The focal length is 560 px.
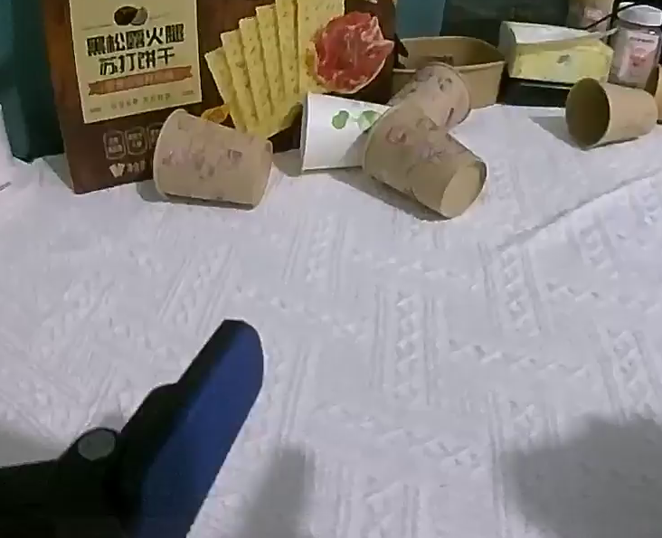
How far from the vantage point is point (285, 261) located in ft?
1.304

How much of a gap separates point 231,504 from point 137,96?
1.115 ft

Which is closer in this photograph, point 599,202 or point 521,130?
point 599,202

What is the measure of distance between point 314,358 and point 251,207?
174 mm

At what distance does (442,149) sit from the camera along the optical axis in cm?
41.0

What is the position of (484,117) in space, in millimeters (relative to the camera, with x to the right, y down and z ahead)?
(168, -167, 584)

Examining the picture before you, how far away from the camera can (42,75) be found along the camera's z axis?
0.507m

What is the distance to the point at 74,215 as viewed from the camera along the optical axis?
44.3 centimetres

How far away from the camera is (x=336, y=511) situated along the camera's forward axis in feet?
0.806

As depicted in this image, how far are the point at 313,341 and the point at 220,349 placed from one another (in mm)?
231

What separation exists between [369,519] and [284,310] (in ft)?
0.500

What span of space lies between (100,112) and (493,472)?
40.3 centimetres

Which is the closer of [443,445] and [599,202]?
[443,445]

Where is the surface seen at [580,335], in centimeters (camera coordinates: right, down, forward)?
(15.3, 4.5, 32.3)

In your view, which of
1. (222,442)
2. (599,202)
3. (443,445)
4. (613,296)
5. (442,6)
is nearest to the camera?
(222,442)

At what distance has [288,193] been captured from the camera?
47.0 cm

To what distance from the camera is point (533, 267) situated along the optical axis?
0.380 meters

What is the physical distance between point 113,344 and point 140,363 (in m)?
0.026

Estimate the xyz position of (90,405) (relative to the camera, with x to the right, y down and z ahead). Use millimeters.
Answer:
(-140, 81, 292)

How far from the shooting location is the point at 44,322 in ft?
1.123

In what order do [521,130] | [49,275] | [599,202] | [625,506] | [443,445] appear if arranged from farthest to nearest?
1. [521,130]
2. [599,202]
3. [49,275]
4. [443,445]
5. [625,506]

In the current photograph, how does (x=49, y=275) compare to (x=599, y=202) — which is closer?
(x=49, y=275)

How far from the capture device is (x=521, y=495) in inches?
9.56
